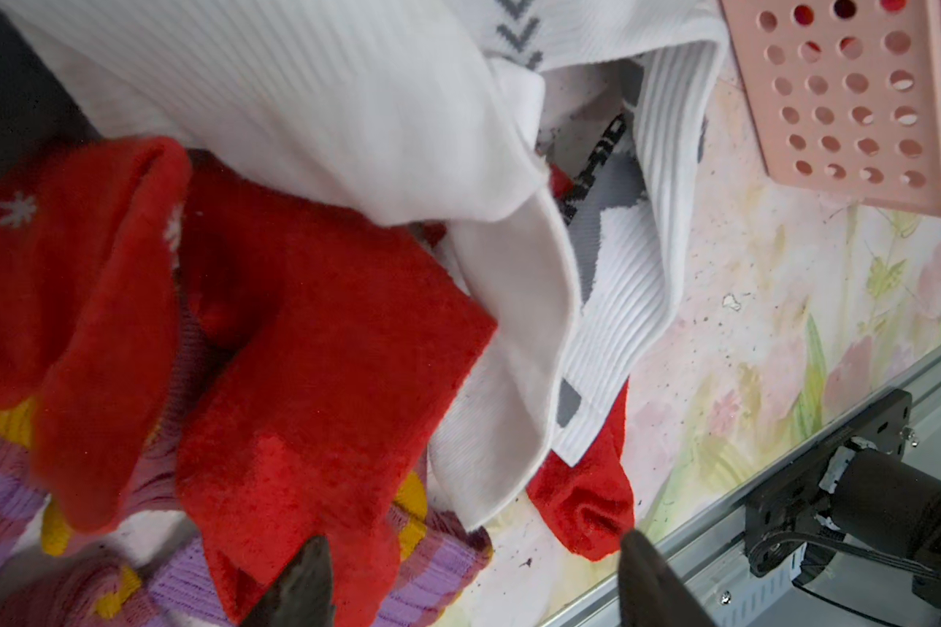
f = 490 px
hand lined up w/ the red cuff @ 315,388 to within 2.3 centimeters?
[A] No
[B] Yes
Answer: [A]
Would moving the gripper 5.8 centimeters in its pointing direction leave it still before the red cuff @ 315,388?
[A] No
[B] Yes
Answer: [A]
